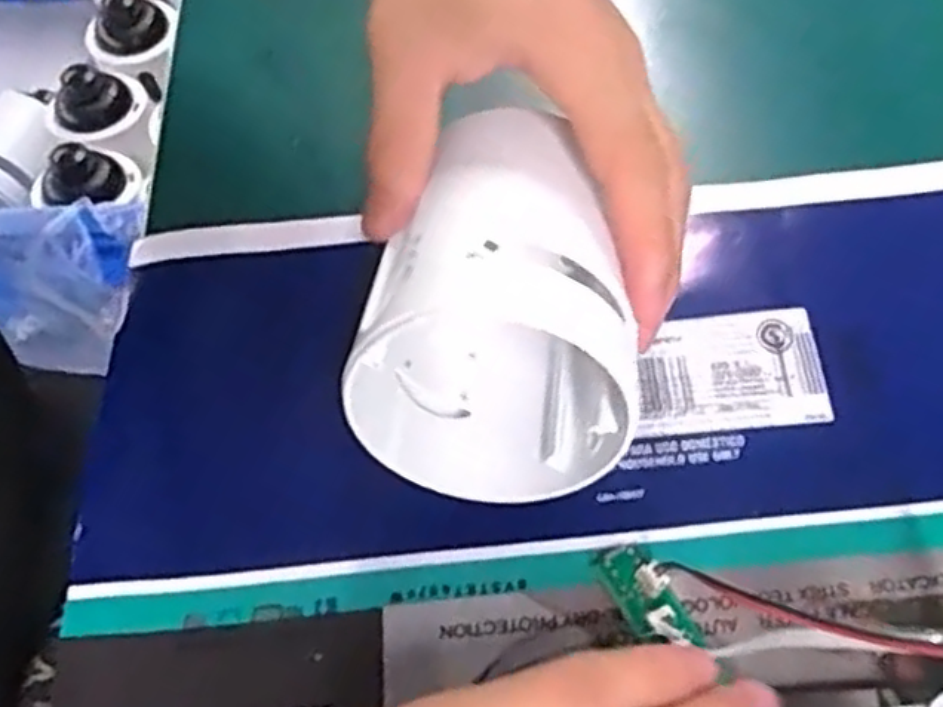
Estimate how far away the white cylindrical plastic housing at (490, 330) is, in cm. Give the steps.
Edges: (504, 108), (504, 505)
Real size ≈ 11.4 cm
Size in pixels = 505 - 108 = 397 px
Focal length ≈ 930 px
Distance from the camera = focal length * real size / size in pixels = 930 * 11.4 / 397 = 26.7 cm
